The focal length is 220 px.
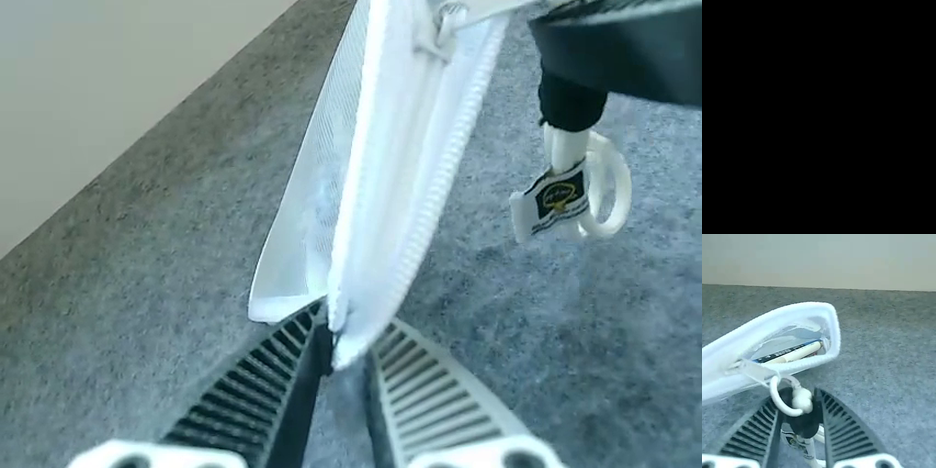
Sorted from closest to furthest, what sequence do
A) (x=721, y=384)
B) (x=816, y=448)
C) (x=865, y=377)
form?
(x=721, y=384)
(x=816, y=448)
(x=865, y=377)

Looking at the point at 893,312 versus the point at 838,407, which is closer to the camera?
the point at 838,407

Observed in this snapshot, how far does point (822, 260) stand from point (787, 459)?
0.350 m

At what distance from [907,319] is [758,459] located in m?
0.343

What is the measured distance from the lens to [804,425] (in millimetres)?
110

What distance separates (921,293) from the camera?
41.1 cm

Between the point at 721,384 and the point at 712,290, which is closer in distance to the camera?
the point at 721,384

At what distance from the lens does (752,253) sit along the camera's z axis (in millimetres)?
446

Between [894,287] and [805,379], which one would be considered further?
[894,287]

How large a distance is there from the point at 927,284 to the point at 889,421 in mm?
290

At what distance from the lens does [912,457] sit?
0.212 metres

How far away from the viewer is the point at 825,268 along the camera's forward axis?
43.4 cm

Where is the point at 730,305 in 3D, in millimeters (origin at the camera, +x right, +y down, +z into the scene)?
(-178, -91, 444)

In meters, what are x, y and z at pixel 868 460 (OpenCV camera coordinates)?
(0.016, 0.036, 0.074)

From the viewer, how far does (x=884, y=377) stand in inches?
11.15

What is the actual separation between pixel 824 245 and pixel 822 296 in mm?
91

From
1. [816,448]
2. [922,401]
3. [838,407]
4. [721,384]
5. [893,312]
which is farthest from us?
[893,312]

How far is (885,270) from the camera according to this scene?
409mm

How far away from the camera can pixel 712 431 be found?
25.1cm

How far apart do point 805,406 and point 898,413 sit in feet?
0.579

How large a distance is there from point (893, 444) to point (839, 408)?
15.4 cm

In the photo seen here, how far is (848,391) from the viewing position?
0.272 m

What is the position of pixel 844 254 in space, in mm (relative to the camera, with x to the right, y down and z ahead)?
(47, -177, 407)
